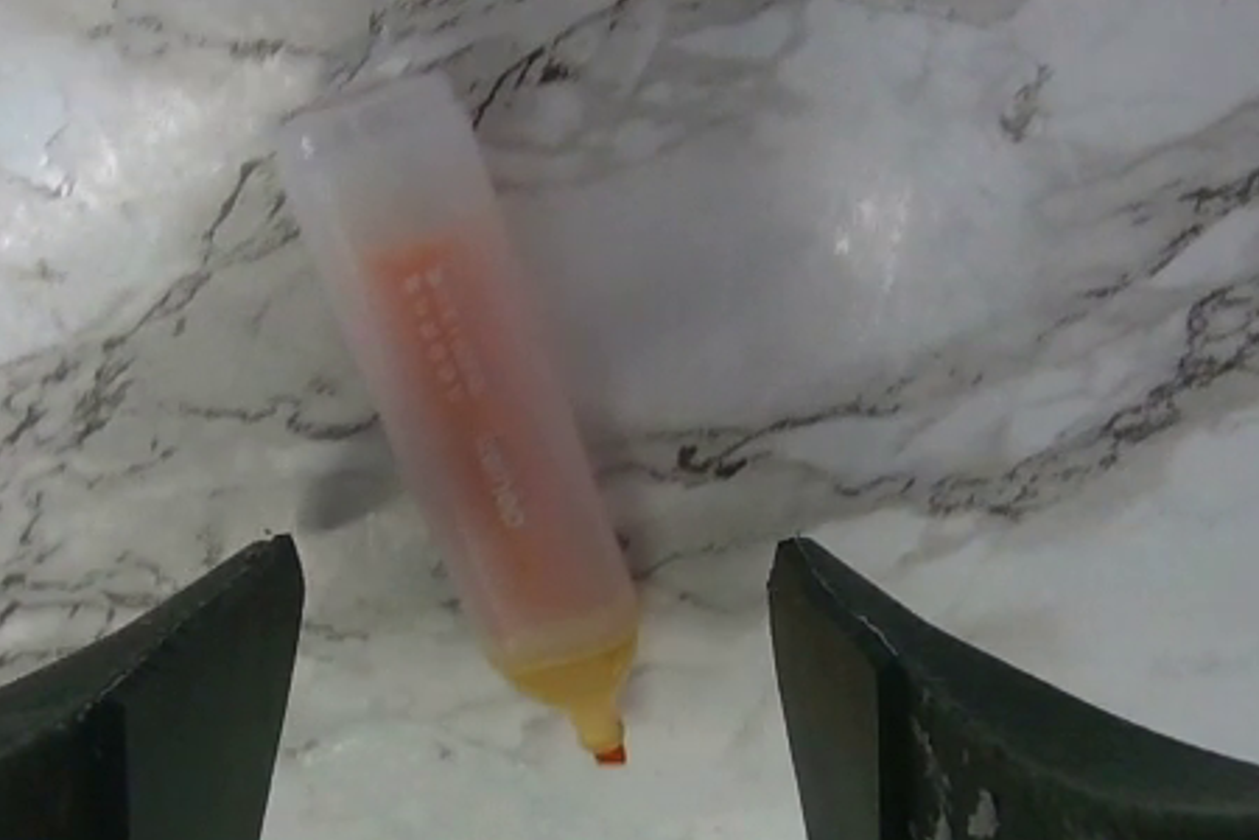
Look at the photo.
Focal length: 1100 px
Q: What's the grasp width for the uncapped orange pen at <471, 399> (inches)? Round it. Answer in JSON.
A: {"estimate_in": 1}
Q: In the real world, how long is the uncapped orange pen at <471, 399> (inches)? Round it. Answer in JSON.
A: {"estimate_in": 4}
